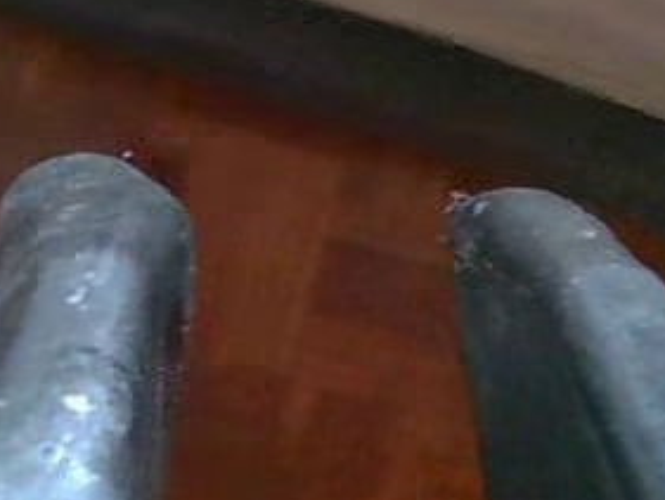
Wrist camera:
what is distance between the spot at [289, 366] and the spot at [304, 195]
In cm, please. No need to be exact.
13 cm
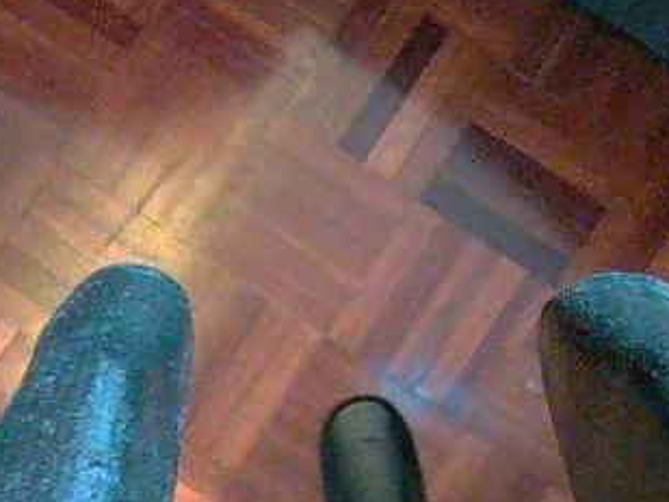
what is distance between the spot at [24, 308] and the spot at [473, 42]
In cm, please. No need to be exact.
42 cm
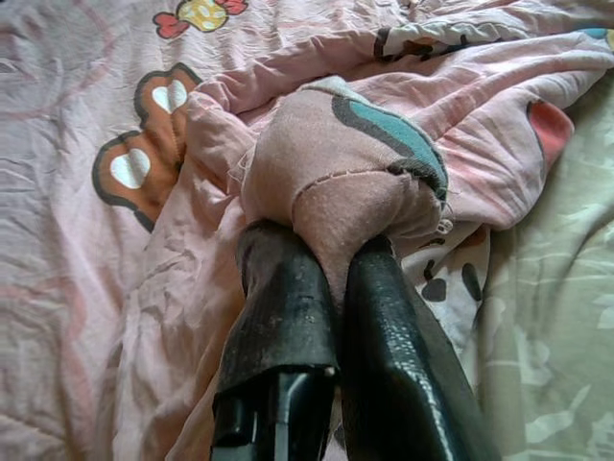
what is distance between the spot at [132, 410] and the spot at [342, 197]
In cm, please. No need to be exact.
22 cm
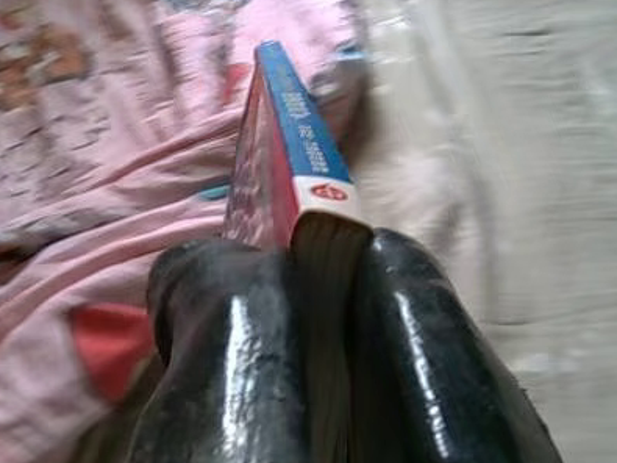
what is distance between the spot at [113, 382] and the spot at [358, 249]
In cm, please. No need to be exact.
35 cm
